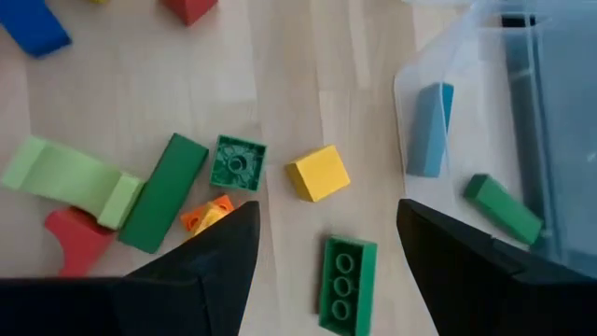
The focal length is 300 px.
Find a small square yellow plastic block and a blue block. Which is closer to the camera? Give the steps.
Small square yellow plastic block: pixel (318, 174), depth: about 20.2 cm
Blue block: pixel (427, 139), depth: about 23.0 cm
Depths: 20.2 < 23.0
Answer: small square yellow plastic block
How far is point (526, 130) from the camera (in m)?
0.277
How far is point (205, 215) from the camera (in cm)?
17.0
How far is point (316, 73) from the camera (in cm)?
23.5
